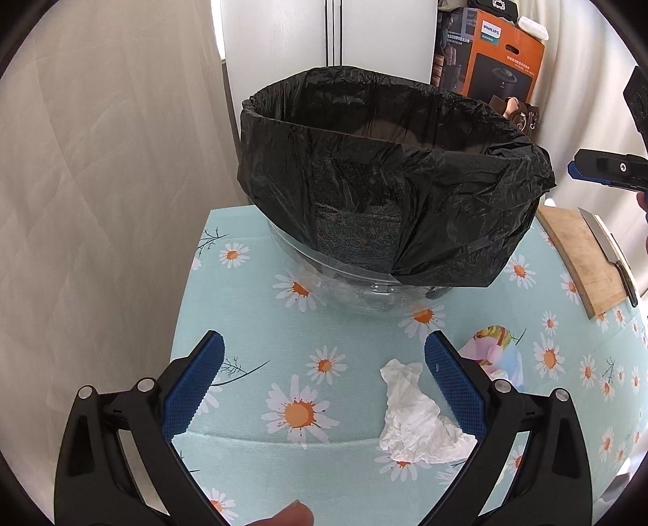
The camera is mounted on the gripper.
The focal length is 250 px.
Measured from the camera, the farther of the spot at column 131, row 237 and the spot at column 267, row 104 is the spot at column 131, row 237.
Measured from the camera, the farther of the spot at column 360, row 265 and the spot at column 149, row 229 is the spot at column 149, row 229.
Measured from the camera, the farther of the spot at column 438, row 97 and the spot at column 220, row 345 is the spot at column 438, row 97.
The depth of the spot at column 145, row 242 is 0.44 m.
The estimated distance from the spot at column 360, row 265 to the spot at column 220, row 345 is 0.09 m.
